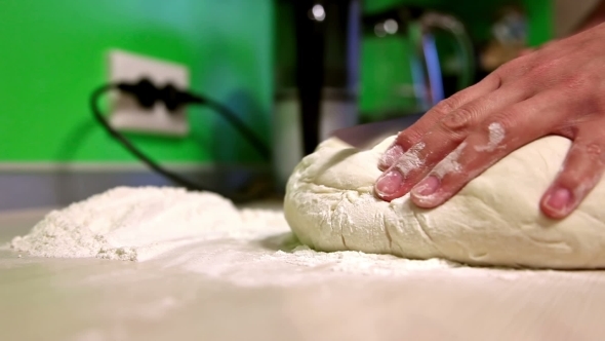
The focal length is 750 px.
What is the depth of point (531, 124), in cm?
53.1
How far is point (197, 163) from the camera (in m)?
0.967
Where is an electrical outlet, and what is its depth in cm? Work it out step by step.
Pixel: (131, 107)
Edge pixels: (124, 51), (166, 135)
Size in pixels = sqrt((166 - 124)**2 + (135 - 51)**2) = 94 px
True size ~ 11.0 cm
Depth = focal length * true size / size in pixels = 750 * 11.0 / 94 = 87.8 cm
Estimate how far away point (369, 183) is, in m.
0.553
